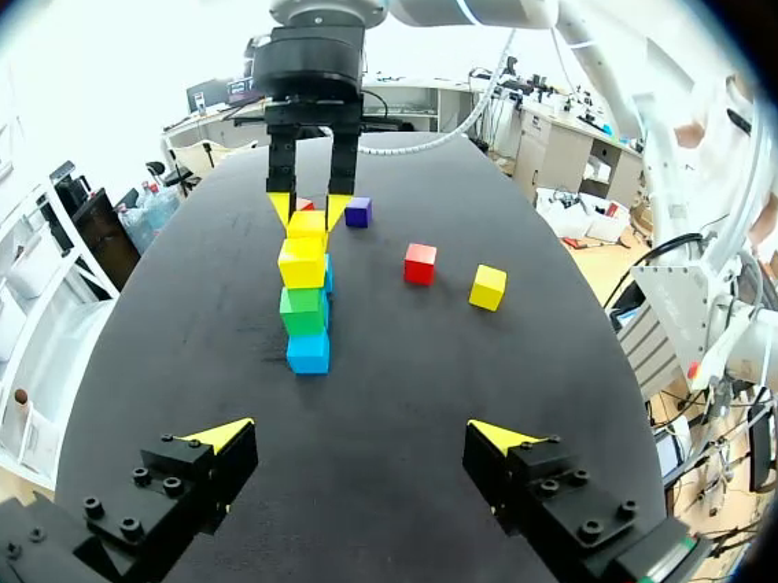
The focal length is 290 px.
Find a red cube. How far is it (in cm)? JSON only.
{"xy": [420, 257], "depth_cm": 29.1}
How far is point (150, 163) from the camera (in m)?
1.54
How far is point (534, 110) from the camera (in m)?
1.30
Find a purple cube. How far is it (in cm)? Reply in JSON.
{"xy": [360, 209], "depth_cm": 35.6}
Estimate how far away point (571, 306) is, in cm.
27.5
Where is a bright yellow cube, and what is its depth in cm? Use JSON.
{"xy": [308, 222], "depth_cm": 23.4}
